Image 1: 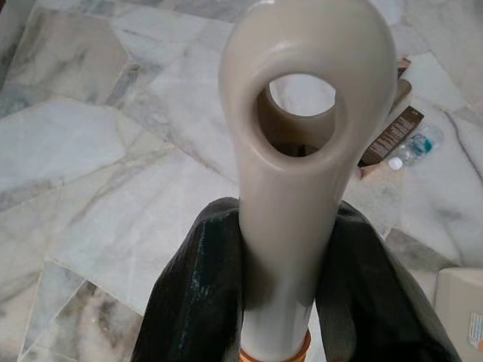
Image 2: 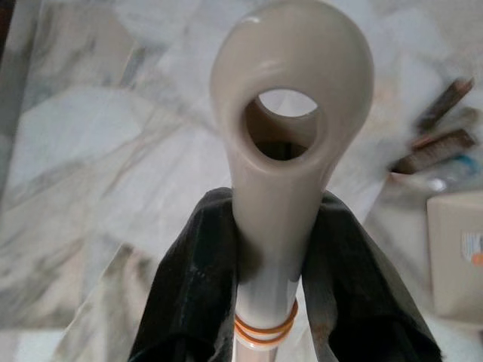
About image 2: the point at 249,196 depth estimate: 7 cm
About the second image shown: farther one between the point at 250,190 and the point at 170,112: The point at 170,112
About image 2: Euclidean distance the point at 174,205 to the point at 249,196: 75 cm
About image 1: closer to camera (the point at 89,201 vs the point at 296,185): The point at 296,185
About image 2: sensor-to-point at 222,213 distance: 7 cm
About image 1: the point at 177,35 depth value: 104 cm
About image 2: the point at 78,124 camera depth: 93 cm
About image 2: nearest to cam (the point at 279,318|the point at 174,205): The point at 279,318
